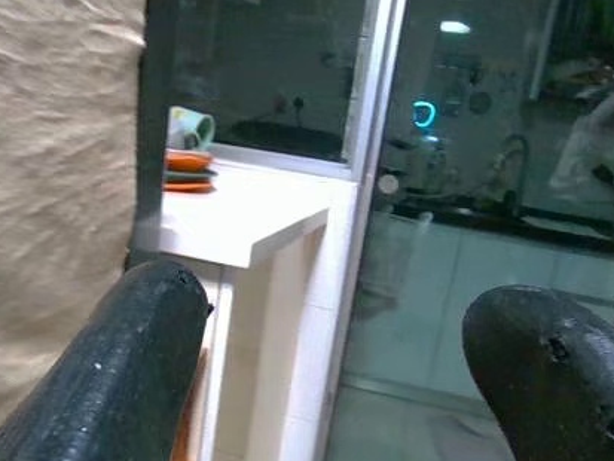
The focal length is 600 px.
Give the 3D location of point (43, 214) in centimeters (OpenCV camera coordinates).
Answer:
(-18.7, -1.1, 42.0)

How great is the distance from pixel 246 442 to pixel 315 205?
0.447 meters

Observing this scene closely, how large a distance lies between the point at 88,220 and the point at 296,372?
843 mm

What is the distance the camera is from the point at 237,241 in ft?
2.474

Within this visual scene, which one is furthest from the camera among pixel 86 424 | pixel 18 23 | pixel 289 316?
pixel 289 316

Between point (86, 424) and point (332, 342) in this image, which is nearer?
point (86, 424)

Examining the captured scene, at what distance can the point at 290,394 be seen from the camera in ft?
4.116

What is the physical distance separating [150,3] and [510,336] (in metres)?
0.520

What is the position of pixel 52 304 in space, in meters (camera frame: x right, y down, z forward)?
(-0.193, 0.056, 0.445)

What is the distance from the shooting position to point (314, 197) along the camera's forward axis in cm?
121.3

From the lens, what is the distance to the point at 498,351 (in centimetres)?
9.0

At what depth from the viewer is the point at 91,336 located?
0.069 metres

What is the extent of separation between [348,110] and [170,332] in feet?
3.887

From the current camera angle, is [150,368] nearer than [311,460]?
Yes

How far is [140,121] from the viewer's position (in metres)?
0.544

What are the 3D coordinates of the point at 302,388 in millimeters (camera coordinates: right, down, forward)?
(-10, 335, 1253)

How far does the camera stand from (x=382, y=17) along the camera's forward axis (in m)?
1.167

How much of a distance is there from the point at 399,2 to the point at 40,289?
0.956 metres

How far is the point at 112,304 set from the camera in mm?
78

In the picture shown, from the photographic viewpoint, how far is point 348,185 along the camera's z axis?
120.3 centimetres

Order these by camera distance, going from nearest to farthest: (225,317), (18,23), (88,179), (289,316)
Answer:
1. (18,23)
2. (88,179)
3. (225,317)
4. (289,316)

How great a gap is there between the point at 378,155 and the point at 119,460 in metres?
1.205

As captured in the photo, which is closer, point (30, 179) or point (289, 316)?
point (30, 179)
